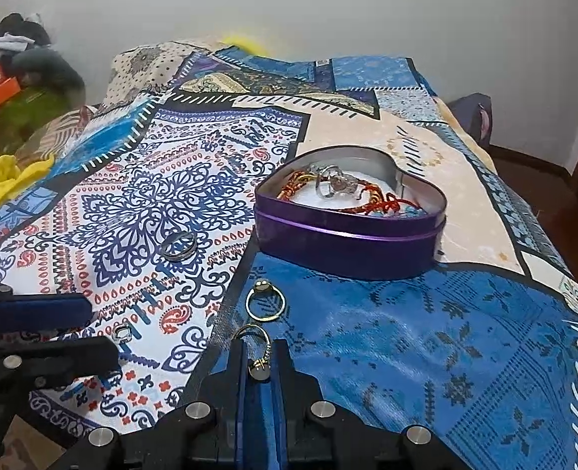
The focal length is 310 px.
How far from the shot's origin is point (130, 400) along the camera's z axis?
101 millimetres

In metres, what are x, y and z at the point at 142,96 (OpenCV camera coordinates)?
(-0.258, -0.265, 0.486)

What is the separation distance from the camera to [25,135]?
1.049 meters

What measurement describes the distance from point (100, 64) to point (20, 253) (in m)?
1.693

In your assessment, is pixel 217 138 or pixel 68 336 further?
pixel 217 138

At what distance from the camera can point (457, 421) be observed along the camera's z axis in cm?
8.8

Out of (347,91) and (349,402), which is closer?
(349,402)

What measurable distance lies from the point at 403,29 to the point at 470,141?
100.3 centimetres

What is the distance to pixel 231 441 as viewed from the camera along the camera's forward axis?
6.3 cm

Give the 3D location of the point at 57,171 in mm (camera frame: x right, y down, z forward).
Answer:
(-230, -73, 245)

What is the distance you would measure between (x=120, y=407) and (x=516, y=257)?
230 mm

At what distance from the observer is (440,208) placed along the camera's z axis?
144 millimetres

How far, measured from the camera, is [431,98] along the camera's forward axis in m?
0.565

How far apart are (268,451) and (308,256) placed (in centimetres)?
9.2

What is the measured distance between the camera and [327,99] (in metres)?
0.328

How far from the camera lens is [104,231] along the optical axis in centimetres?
17.7

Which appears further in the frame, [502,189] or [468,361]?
[502,189]

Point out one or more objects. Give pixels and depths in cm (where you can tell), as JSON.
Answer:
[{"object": "purple heart-shaped tin", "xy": [350, 248], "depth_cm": 14.1}, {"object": "bedspread", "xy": [437, 343], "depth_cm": 11.2}, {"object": "gold ring", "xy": [257, 343]}]
